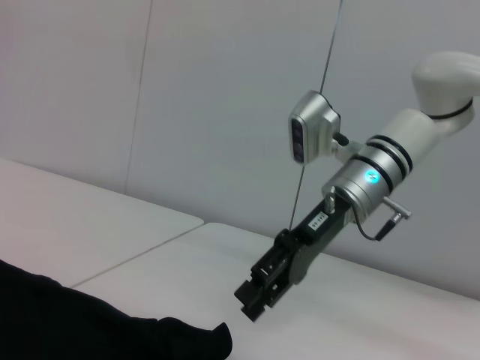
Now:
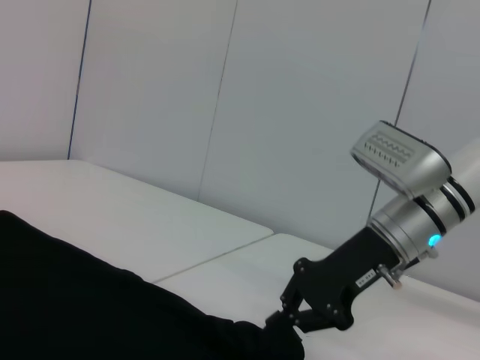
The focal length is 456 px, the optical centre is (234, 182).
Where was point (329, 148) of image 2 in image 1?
[255, 134]
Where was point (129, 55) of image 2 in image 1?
[40, 43]
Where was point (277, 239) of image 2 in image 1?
[208, 229]
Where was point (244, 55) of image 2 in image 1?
[164, 40]
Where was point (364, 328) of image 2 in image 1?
[291, 313]
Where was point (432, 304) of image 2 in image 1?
[357, 282]
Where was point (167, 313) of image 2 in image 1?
[87, 319]
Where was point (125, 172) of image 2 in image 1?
[44, 168]
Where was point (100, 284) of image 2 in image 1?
[12, 294]
